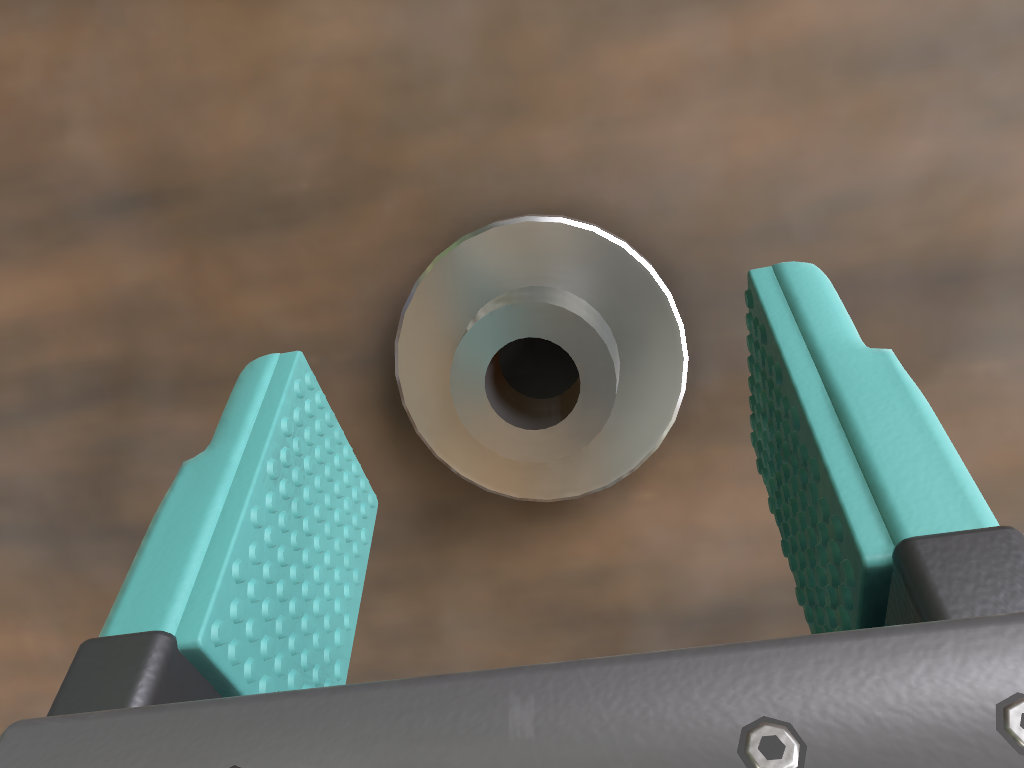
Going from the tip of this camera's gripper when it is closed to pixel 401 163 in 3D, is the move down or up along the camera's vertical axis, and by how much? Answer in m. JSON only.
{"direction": "up", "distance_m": 0.062}

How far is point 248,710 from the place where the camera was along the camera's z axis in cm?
6.9

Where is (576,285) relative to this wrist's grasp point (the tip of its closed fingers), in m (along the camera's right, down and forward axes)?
(0.012, -0.028, 0.074)

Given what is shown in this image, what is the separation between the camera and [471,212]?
0.214 meters

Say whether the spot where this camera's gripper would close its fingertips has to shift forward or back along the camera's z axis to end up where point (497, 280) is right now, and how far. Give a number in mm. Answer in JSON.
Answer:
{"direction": "forward", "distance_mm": 76}

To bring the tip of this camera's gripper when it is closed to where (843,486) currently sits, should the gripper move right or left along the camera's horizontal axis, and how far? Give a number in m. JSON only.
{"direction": "right", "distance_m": 0.030}

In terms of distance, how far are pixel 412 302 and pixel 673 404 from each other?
0.075m

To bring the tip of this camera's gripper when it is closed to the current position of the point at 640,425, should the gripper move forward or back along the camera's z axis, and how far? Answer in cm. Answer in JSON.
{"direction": "forward", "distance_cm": 8.2}

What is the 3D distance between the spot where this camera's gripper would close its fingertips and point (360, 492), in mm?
36

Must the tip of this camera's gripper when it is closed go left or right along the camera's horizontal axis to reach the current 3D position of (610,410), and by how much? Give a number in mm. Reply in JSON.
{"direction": "right", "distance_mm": 20}

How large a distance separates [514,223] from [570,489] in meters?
0.075

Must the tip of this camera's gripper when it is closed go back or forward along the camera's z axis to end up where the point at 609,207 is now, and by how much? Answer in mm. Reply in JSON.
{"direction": "forward", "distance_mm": 78}

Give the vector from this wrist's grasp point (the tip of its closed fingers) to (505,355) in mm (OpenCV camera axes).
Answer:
(-6, -11, 92)

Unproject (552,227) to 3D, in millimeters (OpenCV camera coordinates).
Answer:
(10, -40, 202)

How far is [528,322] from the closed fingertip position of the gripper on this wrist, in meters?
0.062

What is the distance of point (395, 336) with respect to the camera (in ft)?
0.739

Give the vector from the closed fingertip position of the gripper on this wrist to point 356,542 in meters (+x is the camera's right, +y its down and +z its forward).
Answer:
(-0.031, 0.024, 0.001)

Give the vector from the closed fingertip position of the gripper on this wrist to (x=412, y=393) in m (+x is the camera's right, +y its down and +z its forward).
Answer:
(-0.032, 0.000, 0.087)

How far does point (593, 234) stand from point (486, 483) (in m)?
0.075

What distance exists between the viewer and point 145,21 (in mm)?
210
